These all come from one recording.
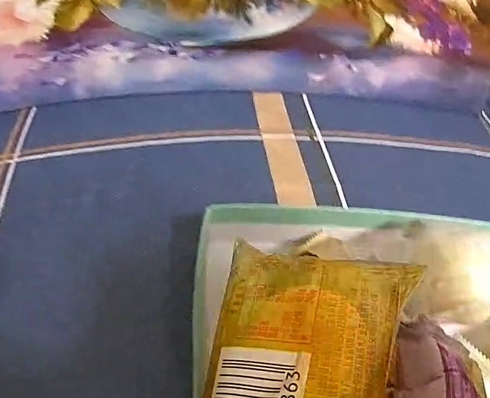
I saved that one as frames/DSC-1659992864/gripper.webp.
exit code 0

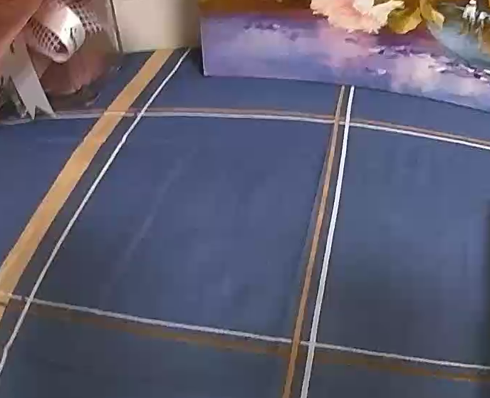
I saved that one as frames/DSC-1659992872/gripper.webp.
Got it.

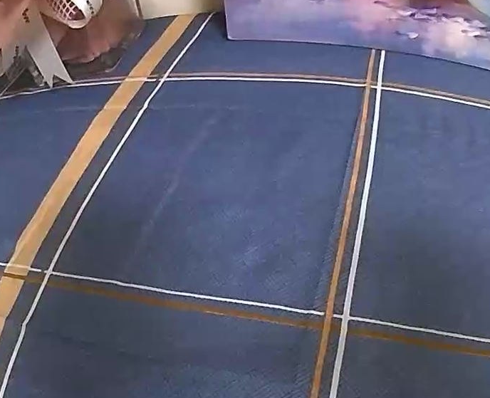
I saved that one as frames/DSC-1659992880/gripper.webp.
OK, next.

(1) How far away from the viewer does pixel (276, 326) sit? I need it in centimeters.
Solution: 23.3
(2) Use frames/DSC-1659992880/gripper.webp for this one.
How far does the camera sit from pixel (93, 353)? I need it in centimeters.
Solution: 23.8
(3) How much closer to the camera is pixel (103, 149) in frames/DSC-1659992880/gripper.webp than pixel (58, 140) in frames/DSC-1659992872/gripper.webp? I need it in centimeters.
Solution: 6.5
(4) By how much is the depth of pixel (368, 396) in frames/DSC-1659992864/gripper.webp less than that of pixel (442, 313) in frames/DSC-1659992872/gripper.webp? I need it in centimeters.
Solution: 15.1
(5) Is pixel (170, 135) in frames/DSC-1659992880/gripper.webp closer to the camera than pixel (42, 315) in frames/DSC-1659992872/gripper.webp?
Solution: nope
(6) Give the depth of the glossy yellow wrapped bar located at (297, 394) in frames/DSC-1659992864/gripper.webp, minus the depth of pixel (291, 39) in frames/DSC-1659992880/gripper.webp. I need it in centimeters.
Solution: -33.9
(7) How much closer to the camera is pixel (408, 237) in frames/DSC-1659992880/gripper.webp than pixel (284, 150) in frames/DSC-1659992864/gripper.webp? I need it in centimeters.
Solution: 7.0
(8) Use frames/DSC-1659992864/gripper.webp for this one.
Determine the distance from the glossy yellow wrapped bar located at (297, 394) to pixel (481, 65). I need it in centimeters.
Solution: 40.5
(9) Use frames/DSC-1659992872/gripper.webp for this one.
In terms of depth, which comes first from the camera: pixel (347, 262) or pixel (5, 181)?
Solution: pixel (347, 262)
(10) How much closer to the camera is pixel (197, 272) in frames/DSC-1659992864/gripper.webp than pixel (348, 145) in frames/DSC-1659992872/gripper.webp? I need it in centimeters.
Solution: 15.8
